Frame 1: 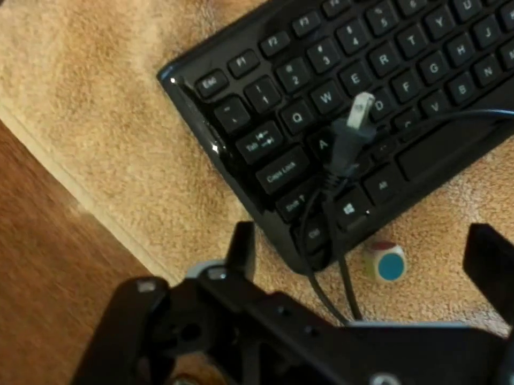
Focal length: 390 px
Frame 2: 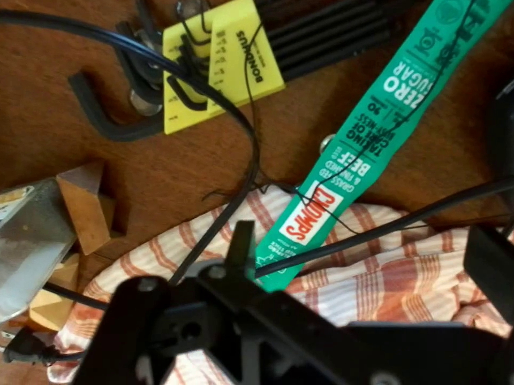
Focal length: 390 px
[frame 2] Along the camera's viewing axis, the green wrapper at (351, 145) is 8.3 inches out.
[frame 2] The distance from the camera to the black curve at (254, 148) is 8.6 inches.
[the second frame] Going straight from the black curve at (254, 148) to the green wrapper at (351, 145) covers 2.1 inches.
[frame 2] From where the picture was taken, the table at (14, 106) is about 9.6 inches away.
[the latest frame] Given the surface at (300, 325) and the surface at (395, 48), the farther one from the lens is the surface at (395, 48).
